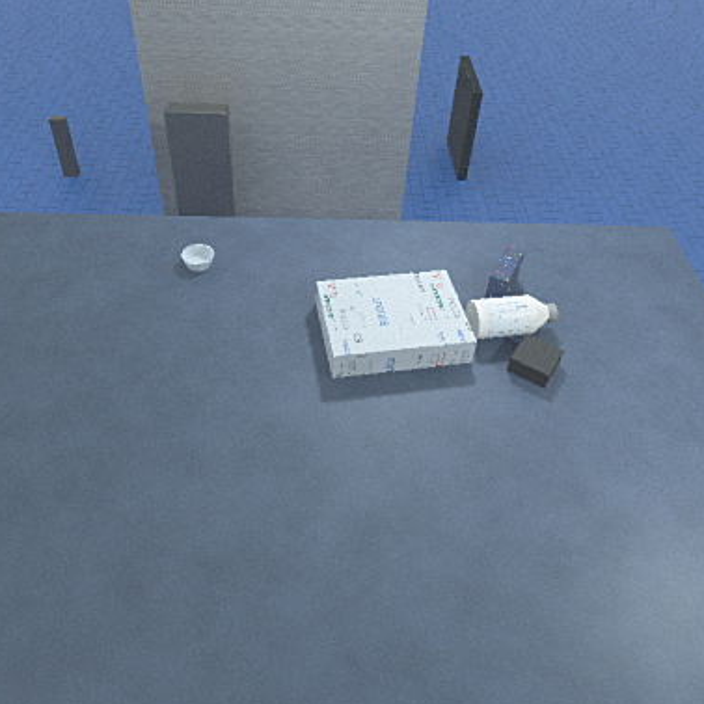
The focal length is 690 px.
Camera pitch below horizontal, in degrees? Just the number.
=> 48
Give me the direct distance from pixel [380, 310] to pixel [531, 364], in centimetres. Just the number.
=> 24.2
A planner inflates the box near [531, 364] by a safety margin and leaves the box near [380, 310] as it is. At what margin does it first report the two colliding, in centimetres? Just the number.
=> 5.5
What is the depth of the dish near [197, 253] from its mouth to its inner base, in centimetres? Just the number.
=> 1.9
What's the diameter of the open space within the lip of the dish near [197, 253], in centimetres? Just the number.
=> 5.1
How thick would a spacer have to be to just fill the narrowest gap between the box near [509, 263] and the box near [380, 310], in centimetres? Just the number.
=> 6.1
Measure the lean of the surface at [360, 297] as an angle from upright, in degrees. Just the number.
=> 90
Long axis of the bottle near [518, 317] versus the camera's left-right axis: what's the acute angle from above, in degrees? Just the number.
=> 10
